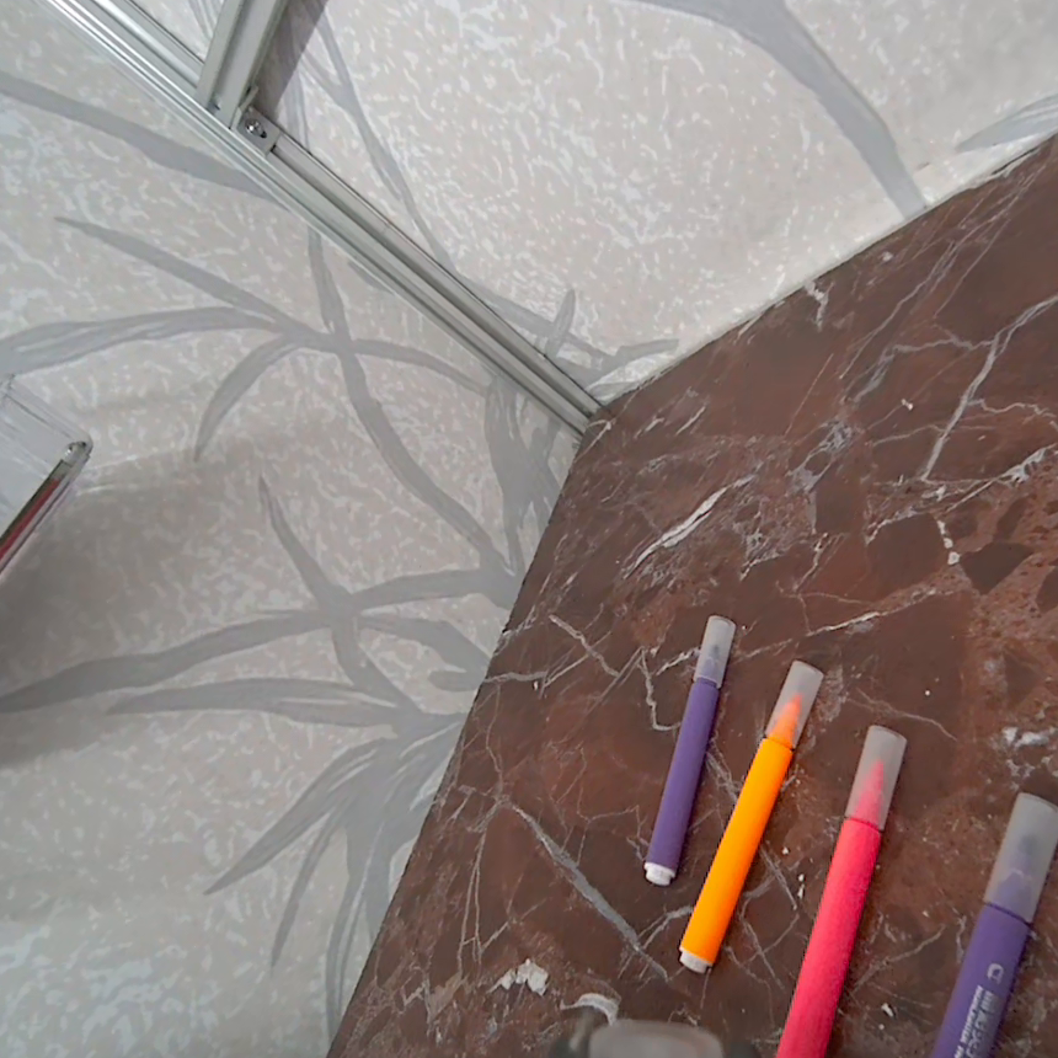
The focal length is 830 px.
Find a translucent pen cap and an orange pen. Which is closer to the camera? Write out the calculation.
Translucent pen cap: at (1036, 824), depth ≈ 27.0 cm
Orange pen: at (741, 839), depth ≈ 36.7 cm
Comparison: 27.0 < 36.7
Answer: translucent pen cap
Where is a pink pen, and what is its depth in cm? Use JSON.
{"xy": [881, 753], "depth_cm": 33.2}
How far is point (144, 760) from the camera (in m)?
0.60
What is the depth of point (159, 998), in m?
0.59
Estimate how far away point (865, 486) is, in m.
0.44
